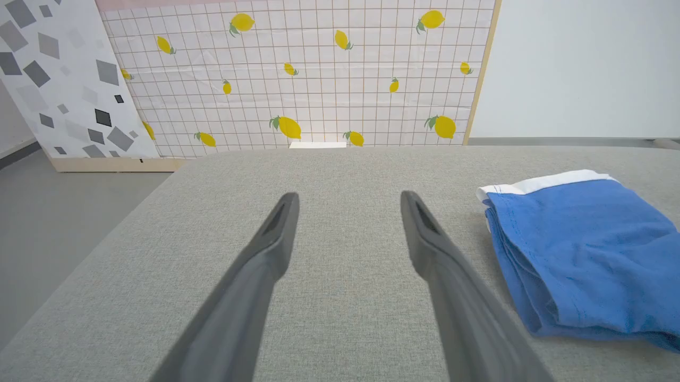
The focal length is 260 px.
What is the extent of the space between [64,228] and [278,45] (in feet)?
3.154

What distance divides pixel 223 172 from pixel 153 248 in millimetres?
167

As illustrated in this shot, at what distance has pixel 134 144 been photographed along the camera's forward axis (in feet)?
3.379

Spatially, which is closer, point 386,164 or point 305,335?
point 305,335

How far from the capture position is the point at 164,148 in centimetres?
104.0

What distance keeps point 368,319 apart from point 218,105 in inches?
37.10

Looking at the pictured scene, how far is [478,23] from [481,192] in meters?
0.759

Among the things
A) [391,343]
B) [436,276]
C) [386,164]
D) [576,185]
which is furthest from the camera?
[386,164]

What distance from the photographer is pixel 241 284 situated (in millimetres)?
65

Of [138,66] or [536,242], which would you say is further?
[138,66]

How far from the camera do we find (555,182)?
0.260 meters

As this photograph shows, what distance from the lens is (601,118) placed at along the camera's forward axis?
110.4 centimetres

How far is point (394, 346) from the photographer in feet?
0.650

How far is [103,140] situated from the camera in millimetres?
1027

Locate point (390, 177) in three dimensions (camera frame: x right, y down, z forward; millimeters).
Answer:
(75, -4, 384)

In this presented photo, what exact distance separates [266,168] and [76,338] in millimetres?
289

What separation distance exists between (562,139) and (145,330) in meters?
1.560

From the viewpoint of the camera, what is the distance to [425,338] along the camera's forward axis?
20.2 cm

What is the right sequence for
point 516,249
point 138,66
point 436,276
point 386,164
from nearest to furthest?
1. point 436,276
2. point 516,249
3. point 386,164
4. point 138,66

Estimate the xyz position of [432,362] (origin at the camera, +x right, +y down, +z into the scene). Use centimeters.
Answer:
(7.0, 13.7, 18.9)

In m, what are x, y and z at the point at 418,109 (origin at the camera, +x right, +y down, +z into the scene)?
(0.285, -0.254, 0.928)

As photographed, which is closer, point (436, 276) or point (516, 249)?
point (436, 276)

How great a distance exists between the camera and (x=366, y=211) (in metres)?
0.319
